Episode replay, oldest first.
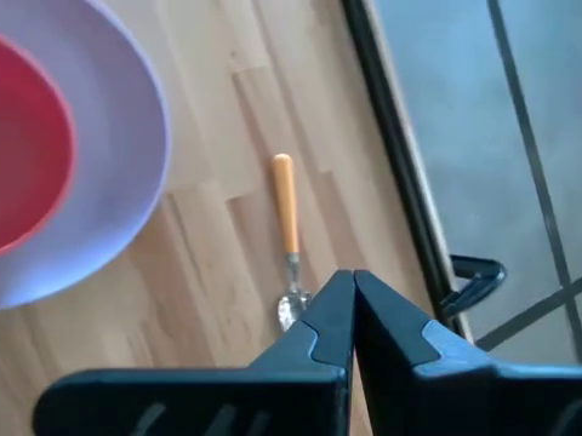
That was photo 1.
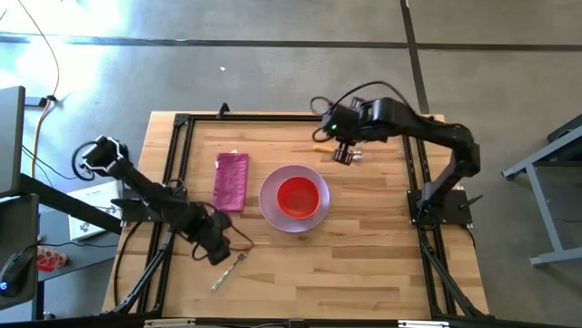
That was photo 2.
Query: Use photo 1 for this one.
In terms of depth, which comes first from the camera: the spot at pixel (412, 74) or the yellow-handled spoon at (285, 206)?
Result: the yellow-handled spoon at (285, 206)
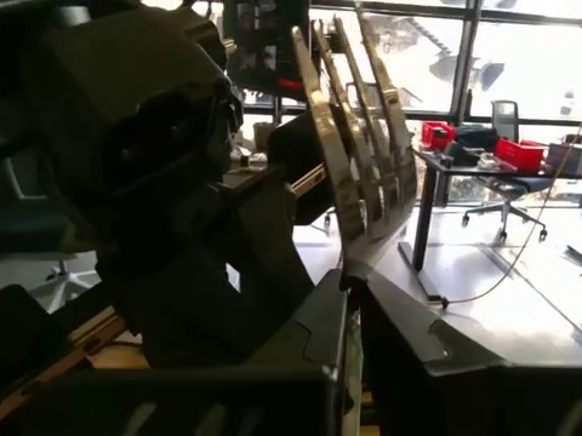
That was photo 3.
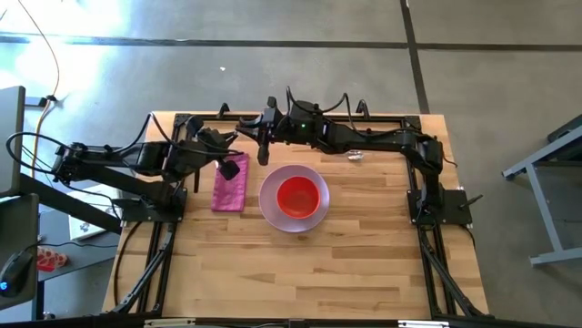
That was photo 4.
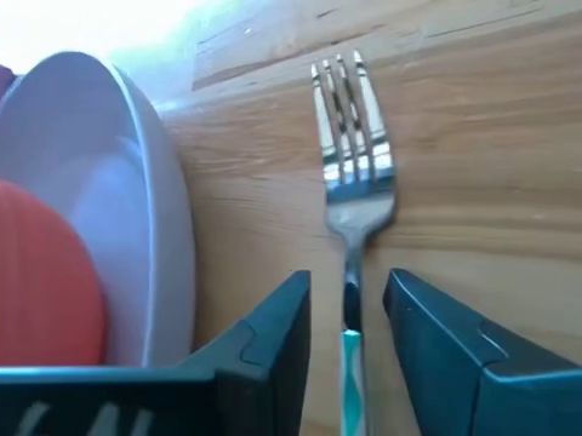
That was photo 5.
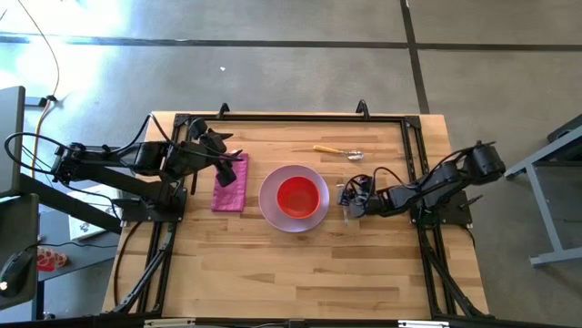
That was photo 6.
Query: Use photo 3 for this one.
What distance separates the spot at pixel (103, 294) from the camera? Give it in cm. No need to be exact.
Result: 15 centimetres
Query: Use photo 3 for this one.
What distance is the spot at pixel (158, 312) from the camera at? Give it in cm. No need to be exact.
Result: 14 centimetres
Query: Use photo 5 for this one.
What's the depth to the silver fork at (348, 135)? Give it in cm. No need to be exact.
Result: 12 centimetres
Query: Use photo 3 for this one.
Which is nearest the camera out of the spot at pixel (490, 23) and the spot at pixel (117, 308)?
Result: the spot at pixel (117, 308)
